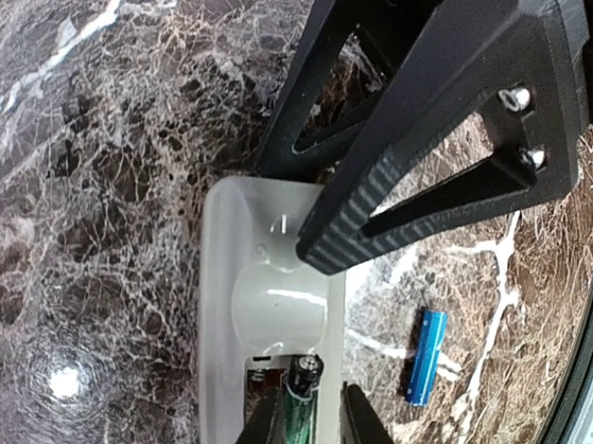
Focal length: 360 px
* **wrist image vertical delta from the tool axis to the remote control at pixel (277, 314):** up by 21 millimeters
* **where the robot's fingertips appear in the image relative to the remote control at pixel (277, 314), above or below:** below
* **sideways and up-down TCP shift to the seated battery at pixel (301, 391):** left by 3 millimeters; up by 0 millimeters
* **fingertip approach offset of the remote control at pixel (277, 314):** 14 millimeters
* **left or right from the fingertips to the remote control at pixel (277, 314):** left
